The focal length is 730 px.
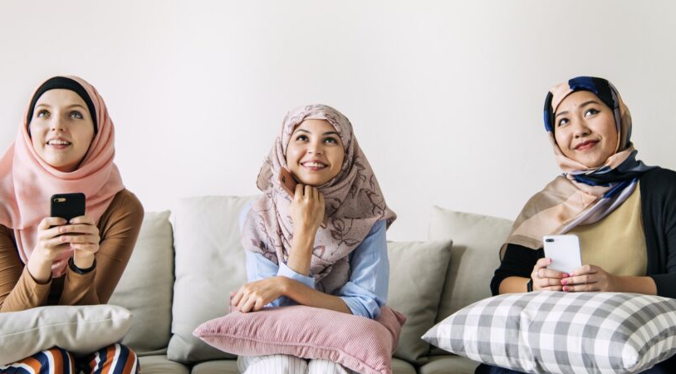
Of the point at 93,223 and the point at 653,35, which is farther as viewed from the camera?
the point at 653,35

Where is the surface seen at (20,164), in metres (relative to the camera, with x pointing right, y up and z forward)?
(-0.87, 0.06, 1.96)

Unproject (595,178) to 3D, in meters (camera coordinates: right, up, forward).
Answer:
(0.75, 0.03, 2.15)

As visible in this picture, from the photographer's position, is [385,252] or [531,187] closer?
[385,252]

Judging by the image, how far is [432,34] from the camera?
2.78 metres

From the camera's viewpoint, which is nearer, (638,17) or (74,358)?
(74,358)

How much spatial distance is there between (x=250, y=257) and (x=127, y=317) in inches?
18.8

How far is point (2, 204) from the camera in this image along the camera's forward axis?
6.37 feet

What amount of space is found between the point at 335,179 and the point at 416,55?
0.90 metres

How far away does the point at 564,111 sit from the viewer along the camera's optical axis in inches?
86.6

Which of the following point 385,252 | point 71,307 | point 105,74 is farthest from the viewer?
point 105,74

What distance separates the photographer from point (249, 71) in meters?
2.74

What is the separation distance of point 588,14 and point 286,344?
1862 millimetres

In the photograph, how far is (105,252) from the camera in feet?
6.50

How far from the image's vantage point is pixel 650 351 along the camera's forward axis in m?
1.61

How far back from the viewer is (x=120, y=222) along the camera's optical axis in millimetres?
2027

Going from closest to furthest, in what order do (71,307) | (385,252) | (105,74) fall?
(71,307)
(385,252)
(105,74)

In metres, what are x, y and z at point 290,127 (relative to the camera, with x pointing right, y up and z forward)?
(-0.14, 0.17, 2.08)

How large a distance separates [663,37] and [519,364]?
170 centimetres

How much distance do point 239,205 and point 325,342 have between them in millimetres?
847

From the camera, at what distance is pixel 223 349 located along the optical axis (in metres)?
1.79

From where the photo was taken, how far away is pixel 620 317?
5.30 ft

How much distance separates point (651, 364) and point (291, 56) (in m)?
1.67
